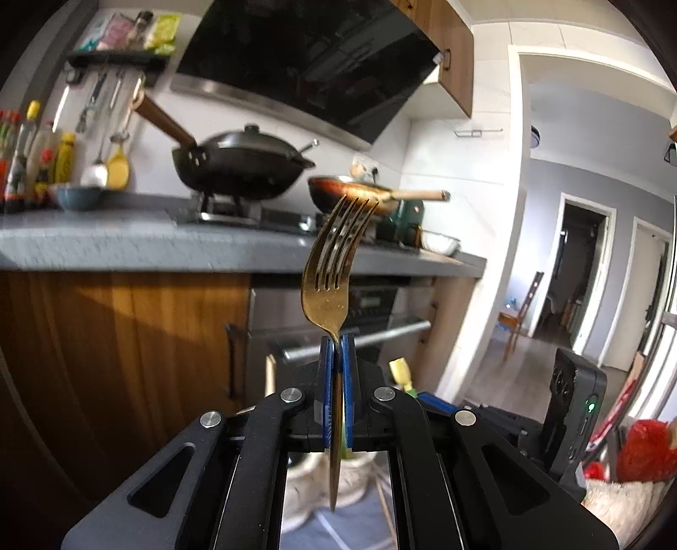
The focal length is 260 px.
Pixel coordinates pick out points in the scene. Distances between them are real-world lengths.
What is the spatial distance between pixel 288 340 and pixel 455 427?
1.431 feet

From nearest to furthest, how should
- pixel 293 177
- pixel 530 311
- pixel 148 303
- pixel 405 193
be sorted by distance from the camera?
1. pixel 148 303
2. pixel 293 177
3. pixel 405 193
4. pixel 530 311

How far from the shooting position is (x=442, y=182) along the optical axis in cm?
119.7

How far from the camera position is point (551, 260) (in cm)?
261.3

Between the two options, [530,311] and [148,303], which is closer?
[148,303]

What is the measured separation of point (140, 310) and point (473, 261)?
3.926 ft

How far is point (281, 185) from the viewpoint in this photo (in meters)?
0.585

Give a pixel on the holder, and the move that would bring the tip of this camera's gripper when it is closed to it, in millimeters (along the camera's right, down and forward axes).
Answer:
(309,482), offset (-26, 146, 50)

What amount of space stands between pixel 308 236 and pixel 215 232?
208 millimetres

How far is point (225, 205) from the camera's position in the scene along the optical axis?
596 mm

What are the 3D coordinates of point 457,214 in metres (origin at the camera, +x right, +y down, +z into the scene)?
(0.578, -0.315, 1.146)

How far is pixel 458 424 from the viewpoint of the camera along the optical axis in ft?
0.200

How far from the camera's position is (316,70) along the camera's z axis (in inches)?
27.31

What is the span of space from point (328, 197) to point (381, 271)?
348 millimetres

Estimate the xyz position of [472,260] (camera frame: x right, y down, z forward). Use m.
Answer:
(0.610, -0.088, 1.077)

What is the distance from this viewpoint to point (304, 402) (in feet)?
0.250

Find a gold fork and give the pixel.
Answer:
[332,270]

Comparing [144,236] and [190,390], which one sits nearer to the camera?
[144,236]

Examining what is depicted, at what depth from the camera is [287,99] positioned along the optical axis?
0.758 m
